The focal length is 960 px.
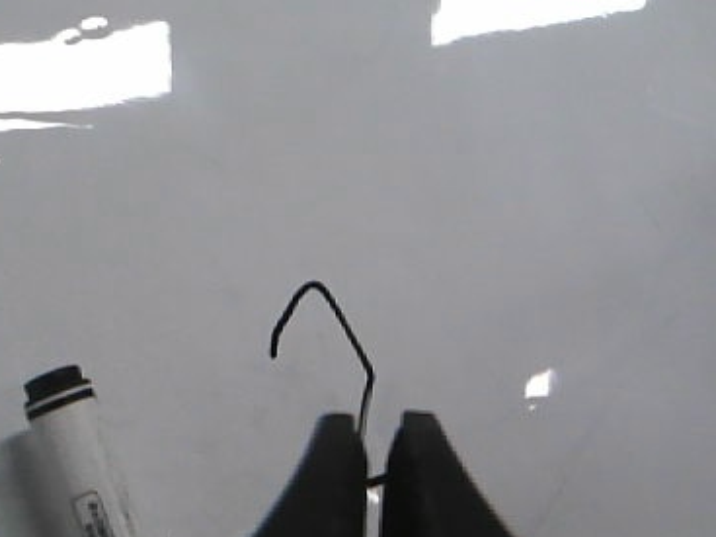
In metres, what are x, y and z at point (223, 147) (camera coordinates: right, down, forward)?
(-0.041, -0.037, 0.290)

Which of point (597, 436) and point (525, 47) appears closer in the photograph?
point (597, 436)

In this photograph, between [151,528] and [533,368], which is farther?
[533,368]

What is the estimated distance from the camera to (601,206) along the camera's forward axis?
1.231 feet

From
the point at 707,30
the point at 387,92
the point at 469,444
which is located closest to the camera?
the point at 469,444

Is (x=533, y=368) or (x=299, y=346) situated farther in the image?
(x=533, y=368)

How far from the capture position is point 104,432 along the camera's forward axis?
22.6 cm

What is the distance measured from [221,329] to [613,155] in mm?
194

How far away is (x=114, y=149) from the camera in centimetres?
27.1

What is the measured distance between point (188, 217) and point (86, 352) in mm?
49

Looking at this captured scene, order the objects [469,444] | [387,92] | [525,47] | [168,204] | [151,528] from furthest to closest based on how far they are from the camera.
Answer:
[525,47]
[387,92]
[469,444]
[168,204]
[151,528]

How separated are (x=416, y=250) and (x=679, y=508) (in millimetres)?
137

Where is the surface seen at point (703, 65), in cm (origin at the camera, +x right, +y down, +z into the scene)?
(16.4, -9.6, 45.0)

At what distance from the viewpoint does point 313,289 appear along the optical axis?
0.960 ft

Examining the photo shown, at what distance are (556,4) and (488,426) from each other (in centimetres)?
18.9

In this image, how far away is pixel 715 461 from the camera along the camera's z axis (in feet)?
1.211

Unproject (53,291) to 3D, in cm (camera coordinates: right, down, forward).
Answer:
(-7.8, 0.6, 25.1)

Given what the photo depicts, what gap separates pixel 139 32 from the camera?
28.5 centimetres

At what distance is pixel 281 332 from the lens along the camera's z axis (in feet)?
0.928

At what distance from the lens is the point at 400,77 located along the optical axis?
33.6cm

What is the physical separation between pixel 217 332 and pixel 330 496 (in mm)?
183

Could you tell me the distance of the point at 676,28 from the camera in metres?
0.446

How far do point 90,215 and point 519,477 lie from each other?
0.157m
